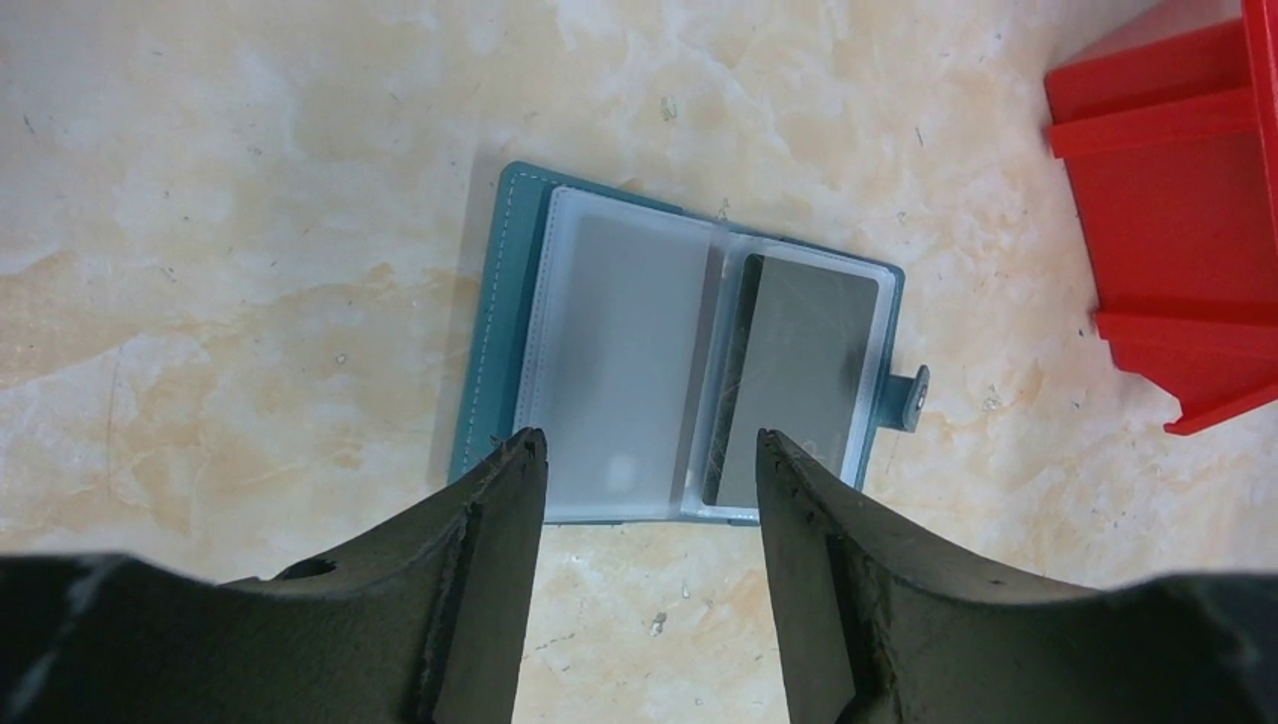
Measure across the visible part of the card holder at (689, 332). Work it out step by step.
Physical span ~ 9.7 cm
Edge pixels: (648, 519), (730, 227)
Span in pixels = sqrt((730 - 648)**2 + (519 - 227)**2) = 303 px
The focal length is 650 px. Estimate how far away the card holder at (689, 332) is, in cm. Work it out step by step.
Depth = focal length * physical span / span in pixels = 650 * 9.7 / 303 = 20.8 cm
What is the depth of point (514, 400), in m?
0.18
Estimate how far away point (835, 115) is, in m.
0.23
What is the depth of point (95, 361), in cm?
15.8
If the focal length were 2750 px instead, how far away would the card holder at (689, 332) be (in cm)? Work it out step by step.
Depth = focal length * physical span / span in pixels = 2750 * 9.7 / 303 = 88.0 cm
